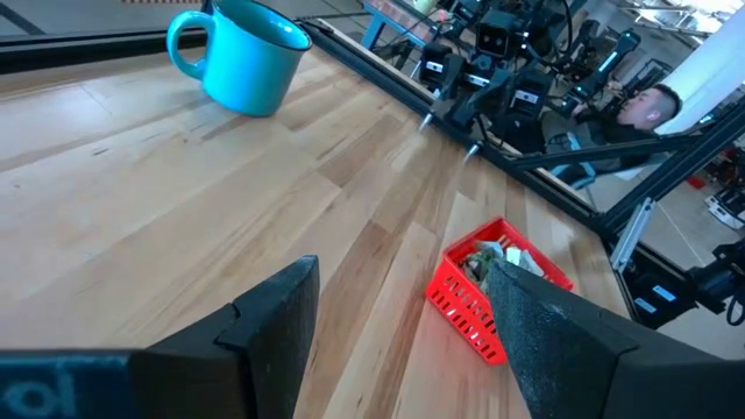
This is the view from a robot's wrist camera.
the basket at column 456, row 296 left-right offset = right: 2.5 in
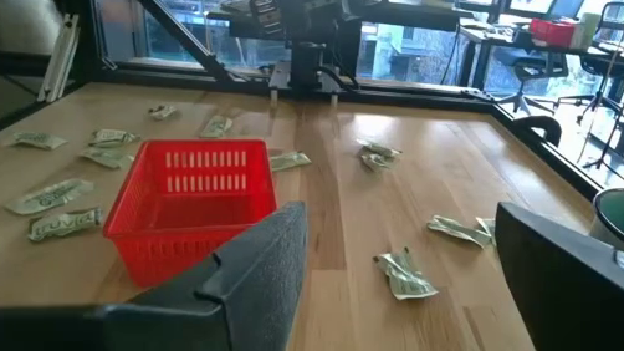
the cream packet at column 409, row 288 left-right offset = right: 0.9 in
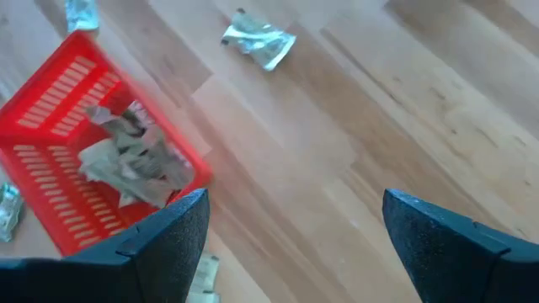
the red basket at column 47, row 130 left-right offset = left: 8.2 in
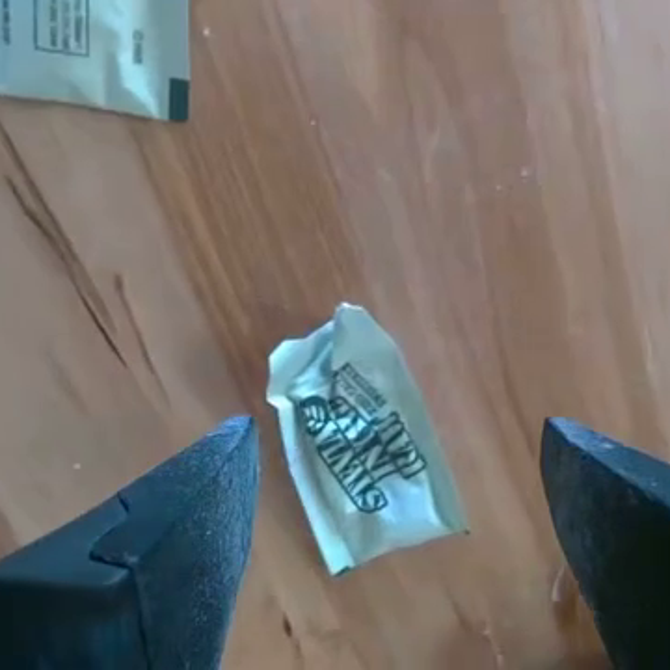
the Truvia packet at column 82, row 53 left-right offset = left: 2.1 in
